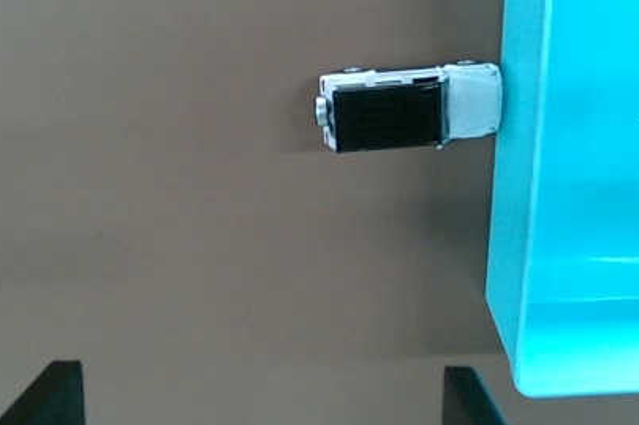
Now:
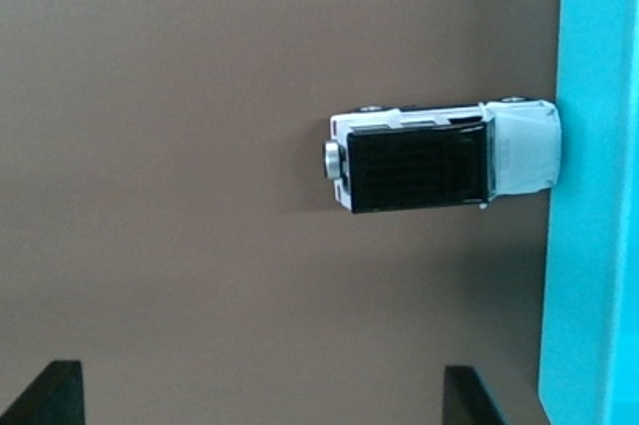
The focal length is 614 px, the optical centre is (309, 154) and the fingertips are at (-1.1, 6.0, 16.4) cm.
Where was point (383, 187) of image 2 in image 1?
[361, 132]
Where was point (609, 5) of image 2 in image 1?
out of view
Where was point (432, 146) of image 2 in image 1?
[398, 100]
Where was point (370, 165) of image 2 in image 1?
[351, 115]
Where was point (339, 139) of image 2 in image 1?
[326, 95]
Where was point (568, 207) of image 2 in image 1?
[509, 148]
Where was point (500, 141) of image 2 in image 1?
[453, 96]
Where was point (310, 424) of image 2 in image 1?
[305, 325]
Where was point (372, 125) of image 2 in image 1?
[352, 84]
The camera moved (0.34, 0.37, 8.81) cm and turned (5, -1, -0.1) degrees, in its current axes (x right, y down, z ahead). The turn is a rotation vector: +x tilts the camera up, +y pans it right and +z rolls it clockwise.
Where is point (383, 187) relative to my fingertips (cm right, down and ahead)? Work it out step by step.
Same point in image 1: (361, 132)
Lens distortion: small
Without the rotation = (361, 132) rotated by (-5, 1, 0.1) degrees = (372, 186)
Shift in x = 372 - 383 = -11 px
Pixels from centre = 372 - 309 = 63 px
Depth = (focal length * move right - pixels from centre * move ahead) / shift = (614 * 0.34 - 63 * 8.81) / (-11) = (208.76 - 555.03) / (-11) = -346.27 / (-11) = 31.5 cm
Right of the camera = (x - centre x) * depth / focal length = (383 - 309) * 31.5 / 614 = 3.8 cm
Down from the camera = (y - centre y) * depth / focal length = (187 - 154) * 31.5 / 614 = 1.7 cm
Offset = (right, down, depth) - fingertips = (3.8, 1.7, 31.5) - (-1.1, 6.0, 16.4) = (4.9, -4.3, 15.1) cm
Between the fingers? no
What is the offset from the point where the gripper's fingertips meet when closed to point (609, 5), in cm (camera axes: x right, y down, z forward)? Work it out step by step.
Same point in image 1: out of view, so can't triangulate
Depth ~ 27.2 cm
Right of the camera = (x - centre x) * depth / focal length = (609 - 309) * 27.2 / 614 = 13.3 cm
Down from the camera = (y - centre y) * depth / focal length = (5 - 154) * 27.2 / 614 = -6.6 cm
Offset = (right, down, depth) - fingertips = (13.3, -6.6, 27.2) - (-1.1, 6.0, 16.4) = (14.4, -12.6, 10.8) cm
Between the fingers? no
